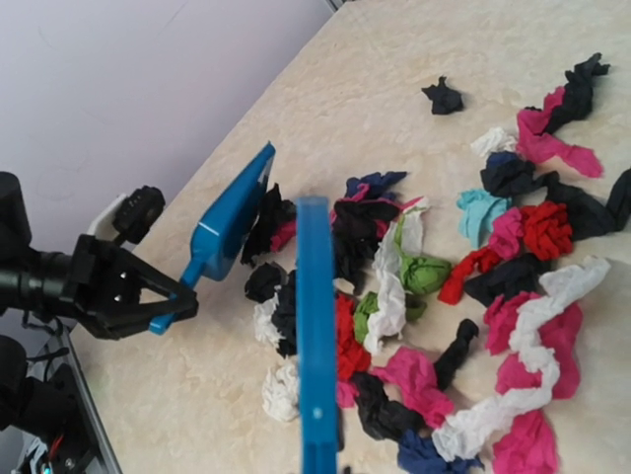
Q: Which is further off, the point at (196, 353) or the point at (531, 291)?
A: point at (196, 353)
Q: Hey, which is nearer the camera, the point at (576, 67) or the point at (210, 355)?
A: point at (576, 67)
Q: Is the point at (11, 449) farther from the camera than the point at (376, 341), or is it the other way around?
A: point at (11, 449)
